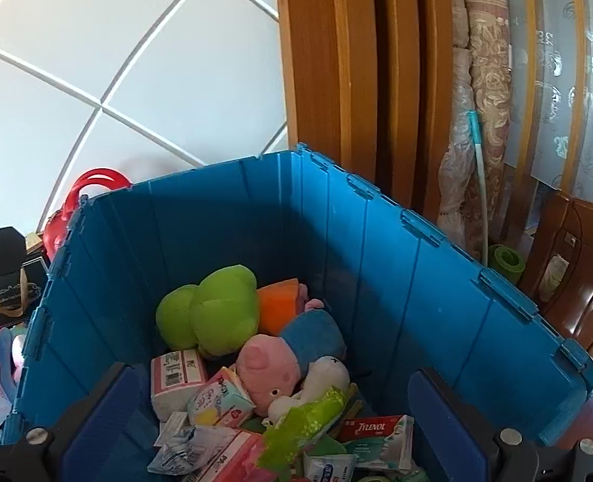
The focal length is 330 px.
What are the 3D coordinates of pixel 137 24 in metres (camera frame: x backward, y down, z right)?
(-0.559, -0.506, -0.343)

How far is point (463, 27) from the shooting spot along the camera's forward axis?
0.772m

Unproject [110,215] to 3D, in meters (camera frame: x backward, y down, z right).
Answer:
(-0.502, -0.050, -0.321)

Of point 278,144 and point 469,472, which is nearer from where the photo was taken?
point 469,472

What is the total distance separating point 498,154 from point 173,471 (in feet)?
4.066

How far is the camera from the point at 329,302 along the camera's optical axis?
21.91 inches

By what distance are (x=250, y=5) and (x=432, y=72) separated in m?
0.508

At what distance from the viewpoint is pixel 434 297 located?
311mm

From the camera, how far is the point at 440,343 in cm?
30.6

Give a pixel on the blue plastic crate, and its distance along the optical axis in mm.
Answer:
(377, 254), 398 mm

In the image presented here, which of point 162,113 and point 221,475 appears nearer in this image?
point 221,475

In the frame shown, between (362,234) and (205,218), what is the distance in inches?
11.66

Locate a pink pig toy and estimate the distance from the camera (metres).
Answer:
[271,371], 0.420 metres

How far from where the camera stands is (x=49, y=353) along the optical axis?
8.15 inches

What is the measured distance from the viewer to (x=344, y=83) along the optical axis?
0.708m

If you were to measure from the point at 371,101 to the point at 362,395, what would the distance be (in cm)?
64.5

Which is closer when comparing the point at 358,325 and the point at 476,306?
the point at 476,306

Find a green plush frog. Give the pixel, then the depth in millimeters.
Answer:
[213, 312], 455 millimeters

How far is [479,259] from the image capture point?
115.6 centimetres

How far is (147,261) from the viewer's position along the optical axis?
564mm
